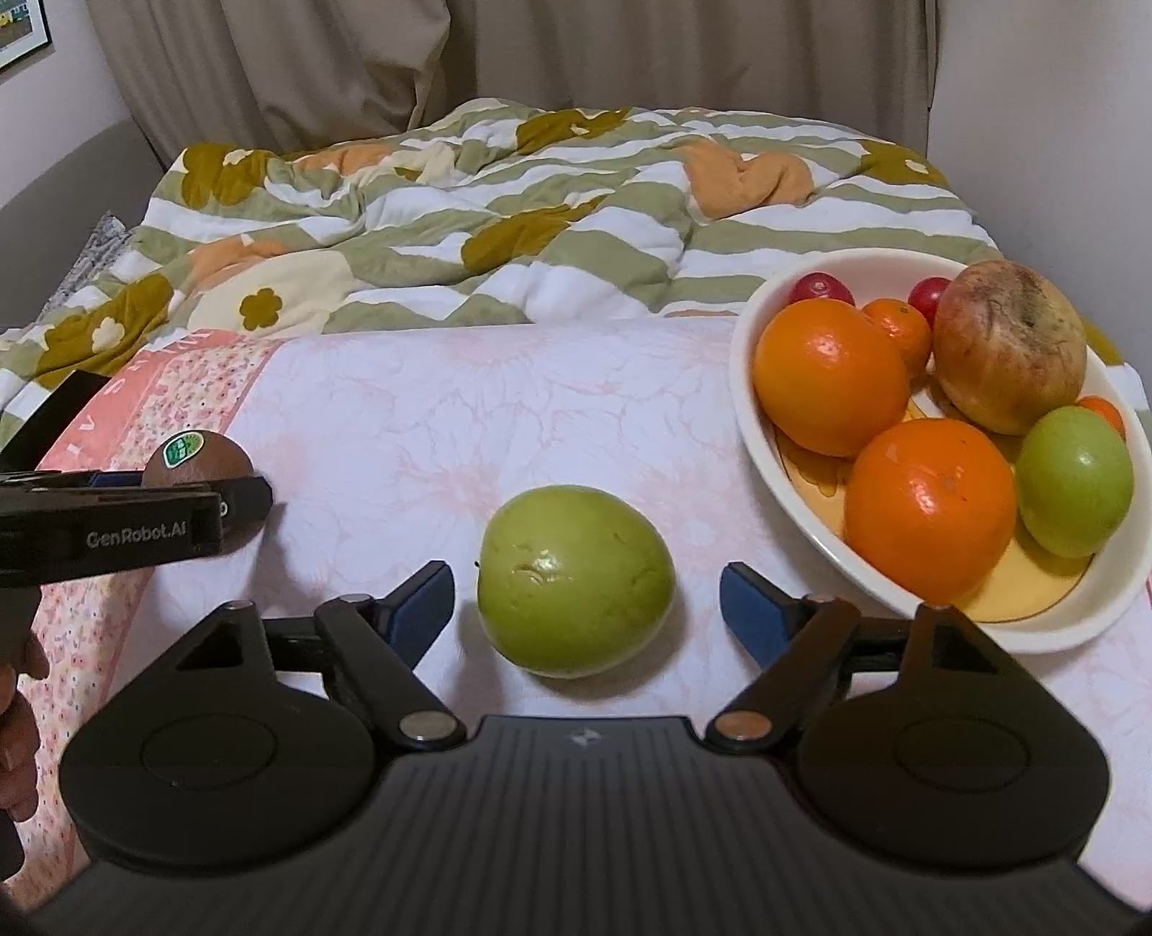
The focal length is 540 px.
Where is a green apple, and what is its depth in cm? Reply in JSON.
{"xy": [577, 579], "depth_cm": 12.8}
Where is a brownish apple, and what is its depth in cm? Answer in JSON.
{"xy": [1009, 345], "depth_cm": 14.6}
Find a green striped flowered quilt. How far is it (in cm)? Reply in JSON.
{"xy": [453, 248], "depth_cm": 65.9}
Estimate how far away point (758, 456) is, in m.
0.156
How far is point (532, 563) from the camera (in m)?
0.131
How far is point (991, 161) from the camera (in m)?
0.695
